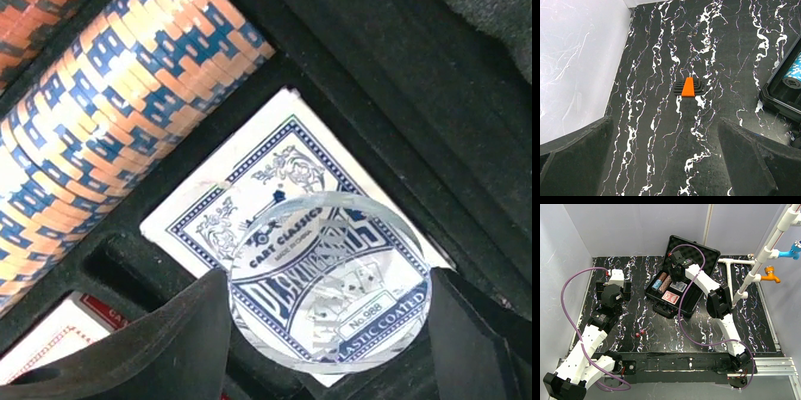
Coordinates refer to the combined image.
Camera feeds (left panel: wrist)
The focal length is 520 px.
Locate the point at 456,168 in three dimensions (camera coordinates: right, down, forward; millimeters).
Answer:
(50, -8, 129)

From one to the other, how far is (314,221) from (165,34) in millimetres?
68

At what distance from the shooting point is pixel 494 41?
0.125 metres

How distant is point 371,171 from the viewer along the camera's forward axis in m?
0.158

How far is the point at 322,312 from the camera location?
17.2 cm

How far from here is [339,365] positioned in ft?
0.592

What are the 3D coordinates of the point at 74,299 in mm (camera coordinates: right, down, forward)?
(-63, 33, 182)

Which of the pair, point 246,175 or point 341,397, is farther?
point 341,397

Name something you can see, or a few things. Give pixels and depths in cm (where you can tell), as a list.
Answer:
- clear round disc (327, 264)
- blue card deck (202, 231): 16.9 cm

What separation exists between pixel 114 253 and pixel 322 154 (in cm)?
8.7

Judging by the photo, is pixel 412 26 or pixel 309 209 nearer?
pixel 412 26

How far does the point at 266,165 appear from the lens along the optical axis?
16.0 cm

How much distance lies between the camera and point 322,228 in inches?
6.34

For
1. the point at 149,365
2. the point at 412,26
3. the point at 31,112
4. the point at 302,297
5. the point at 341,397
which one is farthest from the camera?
the point at 341,397

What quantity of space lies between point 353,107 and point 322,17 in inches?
1.18

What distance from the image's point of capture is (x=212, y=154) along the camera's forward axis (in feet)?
0.527

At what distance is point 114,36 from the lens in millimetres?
139

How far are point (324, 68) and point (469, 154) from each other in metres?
0.046
